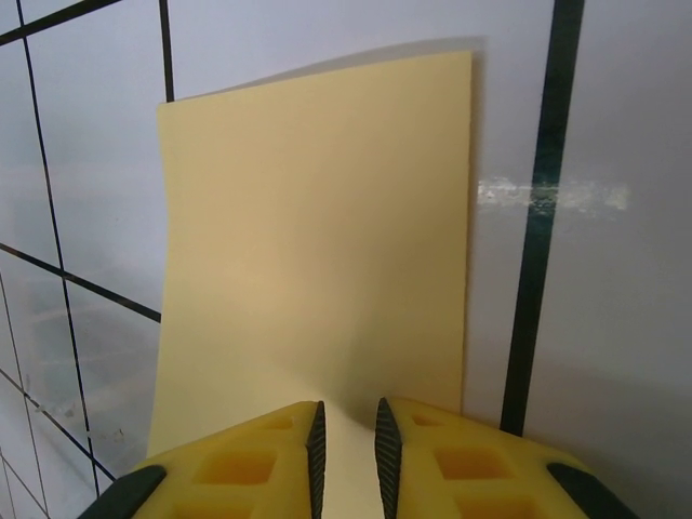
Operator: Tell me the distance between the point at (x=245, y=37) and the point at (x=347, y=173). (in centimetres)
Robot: Approximately 4.1 cm.
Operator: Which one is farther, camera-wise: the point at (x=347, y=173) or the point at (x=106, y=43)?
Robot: The point at (x=106, y=43).
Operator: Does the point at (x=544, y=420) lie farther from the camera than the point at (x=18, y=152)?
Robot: No.
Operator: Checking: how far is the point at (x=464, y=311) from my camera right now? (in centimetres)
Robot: Approximately 7.7 cm.
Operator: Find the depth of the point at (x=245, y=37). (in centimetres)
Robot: Approximately 9.6 cm.
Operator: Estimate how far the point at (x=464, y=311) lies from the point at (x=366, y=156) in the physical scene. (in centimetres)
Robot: Approximately 3.5 cm.
